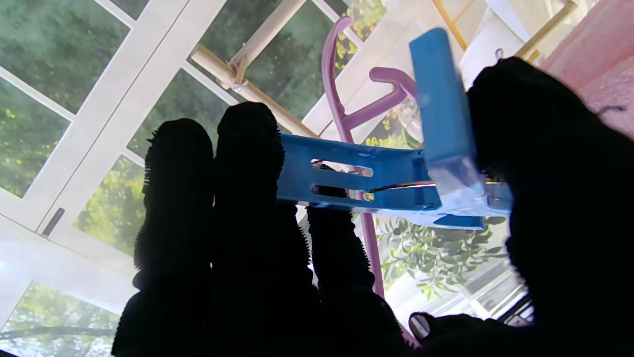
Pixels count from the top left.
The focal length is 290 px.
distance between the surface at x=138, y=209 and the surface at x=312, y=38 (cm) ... 45.3
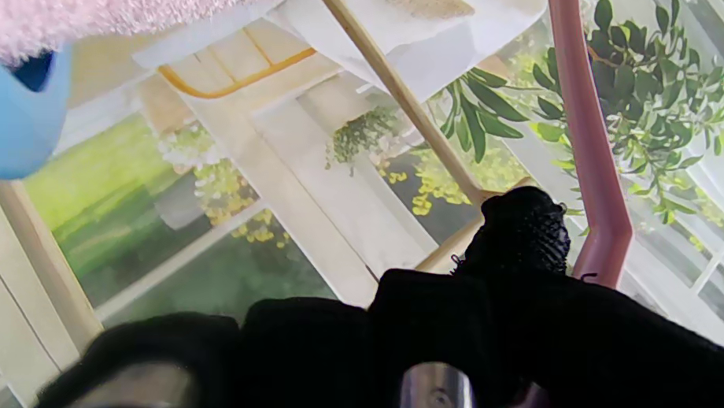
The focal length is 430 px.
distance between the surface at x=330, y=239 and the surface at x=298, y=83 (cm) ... 21.3
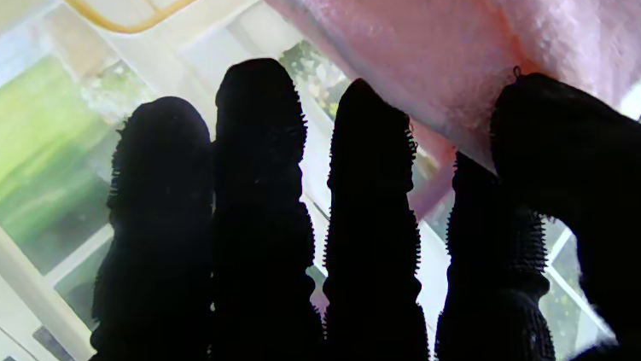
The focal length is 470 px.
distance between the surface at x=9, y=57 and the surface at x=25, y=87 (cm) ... 3.5
